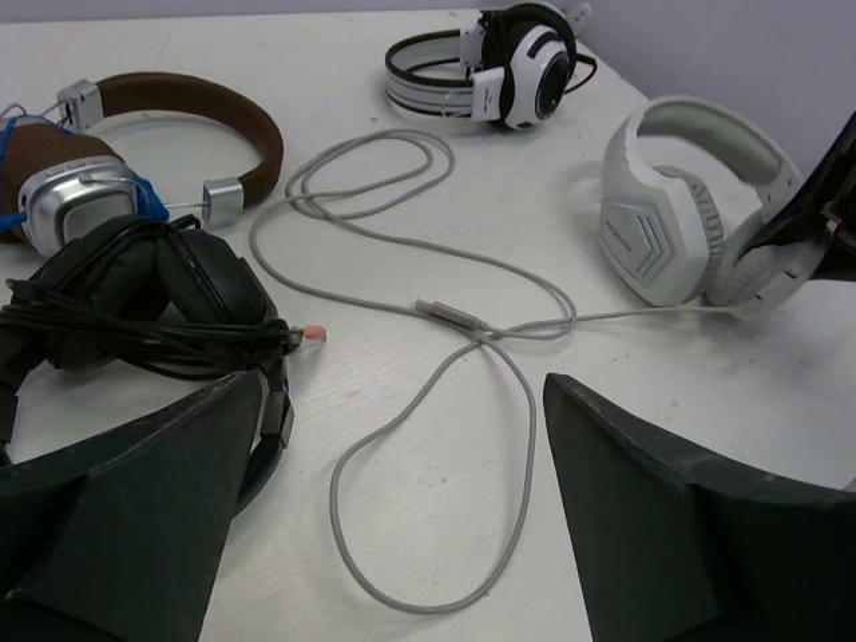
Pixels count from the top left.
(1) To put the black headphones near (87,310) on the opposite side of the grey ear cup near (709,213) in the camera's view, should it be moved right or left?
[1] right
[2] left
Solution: 1
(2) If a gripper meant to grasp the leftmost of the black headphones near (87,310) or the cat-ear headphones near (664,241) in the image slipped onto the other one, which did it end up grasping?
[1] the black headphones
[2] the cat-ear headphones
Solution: 2
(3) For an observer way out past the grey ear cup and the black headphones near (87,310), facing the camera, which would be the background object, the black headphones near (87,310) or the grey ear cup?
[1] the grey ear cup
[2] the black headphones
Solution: 2
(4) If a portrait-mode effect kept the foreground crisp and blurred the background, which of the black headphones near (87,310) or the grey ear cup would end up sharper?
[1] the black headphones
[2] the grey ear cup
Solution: 1
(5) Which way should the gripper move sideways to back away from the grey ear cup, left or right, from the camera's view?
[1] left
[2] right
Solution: 1
